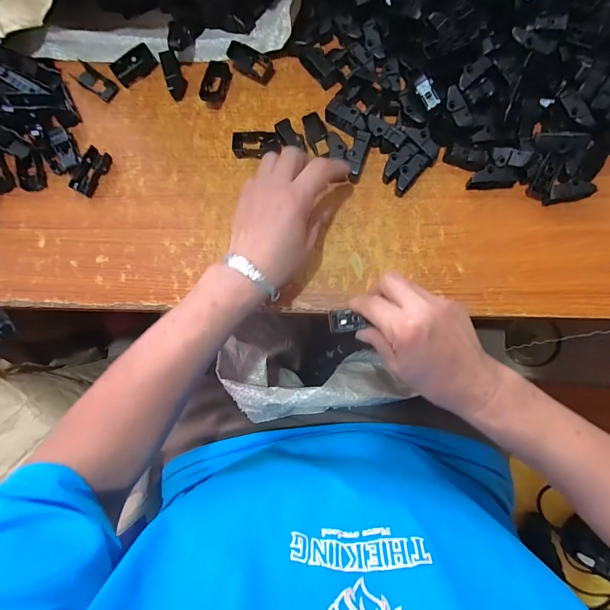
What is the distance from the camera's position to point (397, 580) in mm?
216

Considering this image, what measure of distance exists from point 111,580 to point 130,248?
0.305 meters

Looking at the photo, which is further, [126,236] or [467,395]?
[126,236]

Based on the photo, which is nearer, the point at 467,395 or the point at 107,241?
the point at 467,395

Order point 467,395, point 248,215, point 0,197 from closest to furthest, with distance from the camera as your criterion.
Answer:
1. point 467,395
2. point 248,215
3. point 0,197

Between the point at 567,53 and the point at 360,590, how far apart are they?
49.2cm

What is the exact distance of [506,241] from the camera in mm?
362

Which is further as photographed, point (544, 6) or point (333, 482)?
point (544, 6)

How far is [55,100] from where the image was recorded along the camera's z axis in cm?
40.4

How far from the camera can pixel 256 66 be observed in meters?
0.409

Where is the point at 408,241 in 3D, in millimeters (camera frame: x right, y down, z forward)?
(110, -68, 373)

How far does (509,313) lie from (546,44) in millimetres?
263

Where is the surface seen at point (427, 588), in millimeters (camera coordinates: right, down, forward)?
(72, 168, 207)

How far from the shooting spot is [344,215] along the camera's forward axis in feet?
1.250

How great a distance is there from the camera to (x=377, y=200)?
38.1 centimetres

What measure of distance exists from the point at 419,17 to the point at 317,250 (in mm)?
261

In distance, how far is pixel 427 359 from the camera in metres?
0.274

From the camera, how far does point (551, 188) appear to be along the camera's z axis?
0.355 meters

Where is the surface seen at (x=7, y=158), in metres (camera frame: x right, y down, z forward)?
(-0.339, -0.166, 0.400)

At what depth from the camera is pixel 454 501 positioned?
0.293m

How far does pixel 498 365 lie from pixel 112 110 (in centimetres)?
49.6

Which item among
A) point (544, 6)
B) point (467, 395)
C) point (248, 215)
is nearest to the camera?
point (467, 395)

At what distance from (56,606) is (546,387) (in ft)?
3.446
